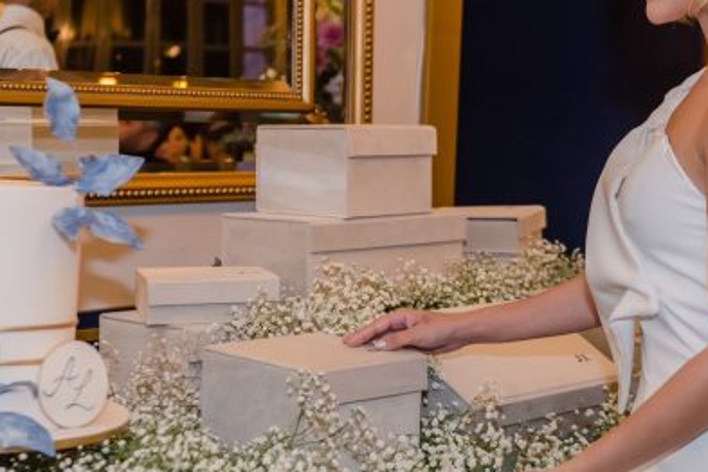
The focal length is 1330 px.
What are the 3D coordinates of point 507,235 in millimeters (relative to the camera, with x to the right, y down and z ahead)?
(320, -2, 2776)

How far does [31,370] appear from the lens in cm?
156

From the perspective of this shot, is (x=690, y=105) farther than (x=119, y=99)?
No

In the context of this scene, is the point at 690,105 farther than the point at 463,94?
No

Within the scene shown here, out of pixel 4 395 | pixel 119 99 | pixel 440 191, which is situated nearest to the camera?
pixel 4 395

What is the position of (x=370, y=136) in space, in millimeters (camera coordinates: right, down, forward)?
(29, -178, 2353)

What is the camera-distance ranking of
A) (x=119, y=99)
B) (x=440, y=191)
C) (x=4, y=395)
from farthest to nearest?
(x=440, y=191) → (x=119, y=99) → (x=4, y=395)

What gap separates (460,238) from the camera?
259 cm

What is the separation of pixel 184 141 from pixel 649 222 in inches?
47.6

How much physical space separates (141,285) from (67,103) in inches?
22.3

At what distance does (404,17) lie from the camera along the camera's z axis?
3.25 metres

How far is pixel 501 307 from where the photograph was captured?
2.18 m

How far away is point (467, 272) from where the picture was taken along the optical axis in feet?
8.20

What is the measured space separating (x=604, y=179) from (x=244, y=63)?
3.69ft

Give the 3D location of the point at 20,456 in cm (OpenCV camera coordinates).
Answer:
(-41, 27, 164)

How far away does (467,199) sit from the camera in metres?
3.56

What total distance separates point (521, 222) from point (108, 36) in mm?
926

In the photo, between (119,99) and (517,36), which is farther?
(517,36)

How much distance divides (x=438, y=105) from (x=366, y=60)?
29 cm

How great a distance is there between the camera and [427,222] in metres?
2.50

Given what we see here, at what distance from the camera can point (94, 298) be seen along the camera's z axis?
8.73 ft

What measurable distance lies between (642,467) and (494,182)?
6.22 feet

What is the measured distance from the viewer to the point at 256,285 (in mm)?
2121
